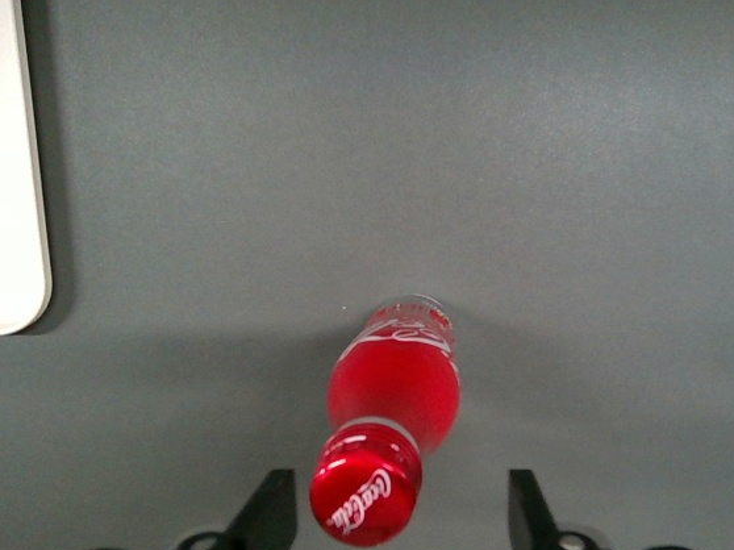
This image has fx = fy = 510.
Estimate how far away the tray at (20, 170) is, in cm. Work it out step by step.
Actual size ≈ 16.0 cm
Edge pixels: (26, 48), (26, 328)
Size in the image = 328 - 48 = 280 px
Distance from the camera = focal length × actual size / size in the image = 510 × 16.0 / 280 = 29.1 cm
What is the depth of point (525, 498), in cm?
12.5
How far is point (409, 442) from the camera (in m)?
0.138
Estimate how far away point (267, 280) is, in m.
0.303
